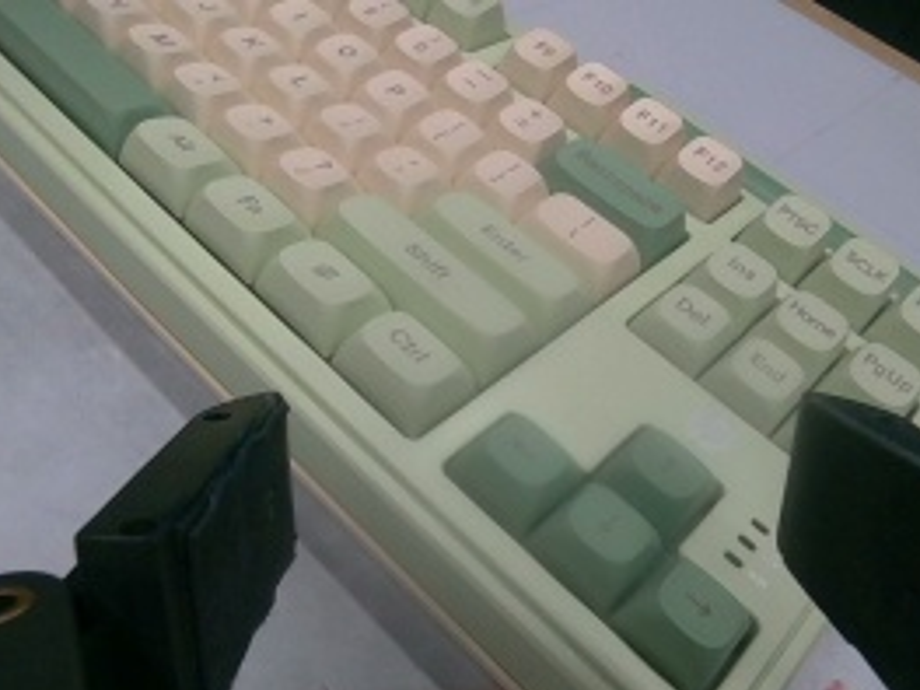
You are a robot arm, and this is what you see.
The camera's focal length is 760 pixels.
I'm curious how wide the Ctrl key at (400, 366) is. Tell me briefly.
Best guess: 0.9 in.
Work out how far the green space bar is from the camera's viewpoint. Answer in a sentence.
The green space bar sits about 6.7 in away.
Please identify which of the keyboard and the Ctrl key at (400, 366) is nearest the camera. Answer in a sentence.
The Ctrl key sits closer.
